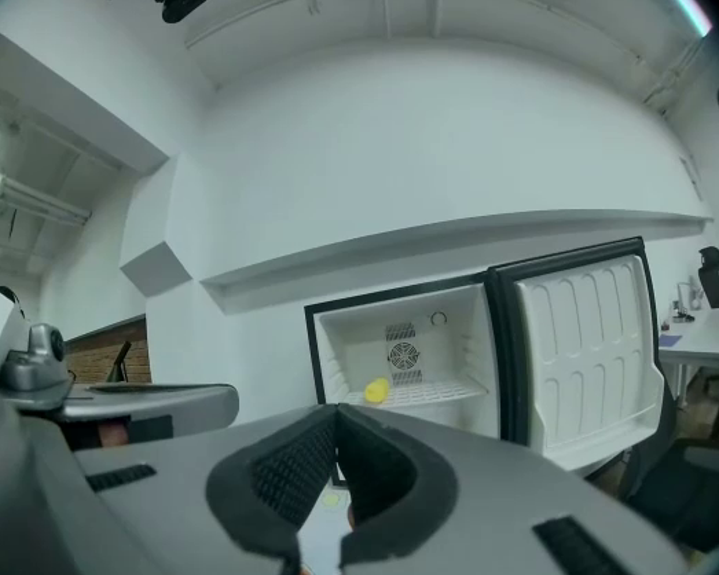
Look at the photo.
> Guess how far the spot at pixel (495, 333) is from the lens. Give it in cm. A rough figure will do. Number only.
37
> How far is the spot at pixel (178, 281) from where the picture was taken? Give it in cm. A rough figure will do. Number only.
70
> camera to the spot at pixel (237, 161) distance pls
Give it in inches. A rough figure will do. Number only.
32
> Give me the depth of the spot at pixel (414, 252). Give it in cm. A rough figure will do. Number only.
81
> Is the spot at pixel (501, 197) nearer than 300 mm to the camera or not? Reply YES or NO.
NO
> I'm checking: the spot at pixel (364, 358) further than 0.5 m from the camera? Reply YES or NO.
YES
